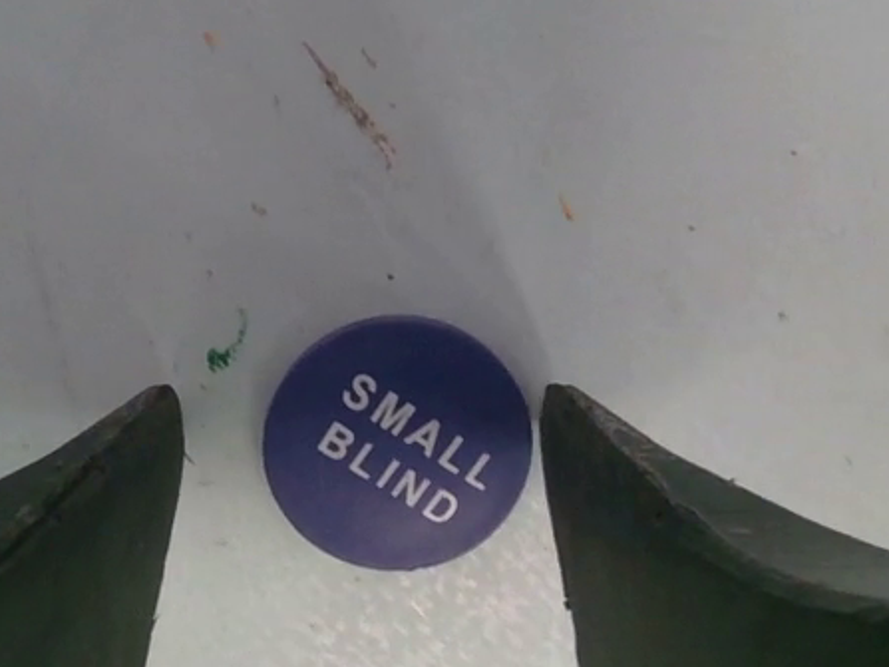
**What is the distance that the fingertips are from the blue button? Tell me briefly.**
I estimate 0.8 centimetres.

